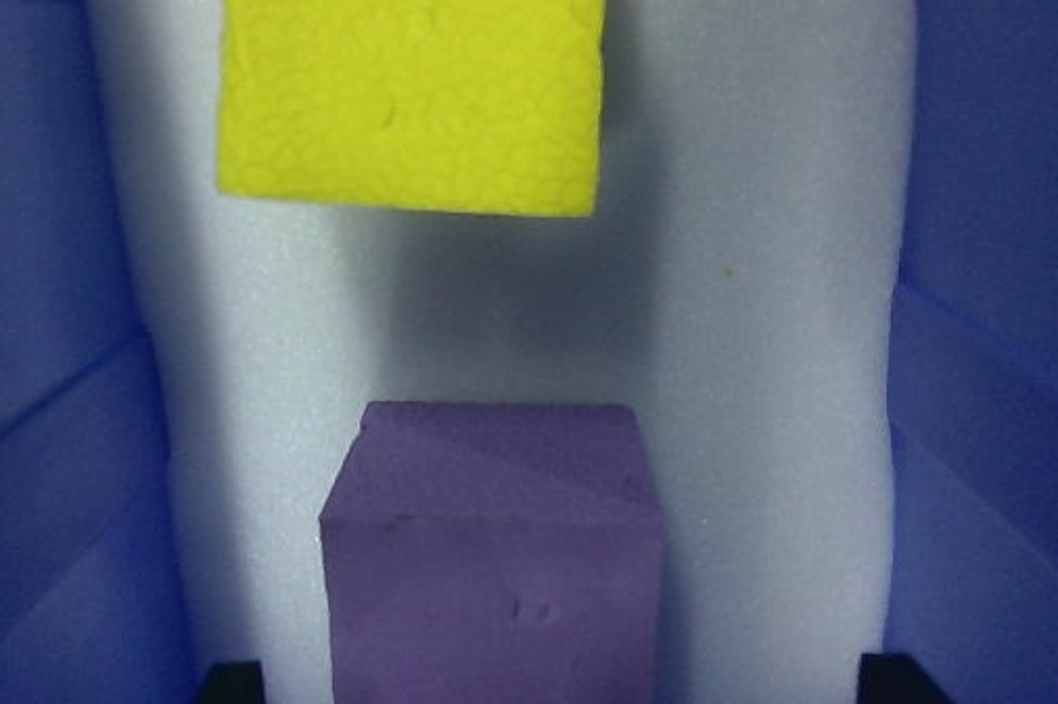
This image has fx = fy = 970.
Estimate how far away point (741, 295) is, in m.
0.219
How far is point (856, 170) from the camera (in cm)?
21.0
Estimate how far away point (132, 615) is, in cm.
21.7
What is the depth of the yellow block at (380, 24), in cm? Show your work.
Real size: about 5.8 cm
Edges: (222, 24), (603, 24)
Apparent size = 603 - 222 = 381 px
Depth = focal length * real size / apparent size = 970 * 5.8 / 381 = 14.8 cm
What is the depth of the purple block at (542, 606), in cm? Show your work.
Real size: about 5.8 cm
Edges: (330, 604), (660, 608)
Apparent size = sqrt((660 - 330)^2 + (608 - 604)^2) = 330 px
Depth = focal length * real size / apparent size = 970 * 5.8 / 330 = 17.0 cm
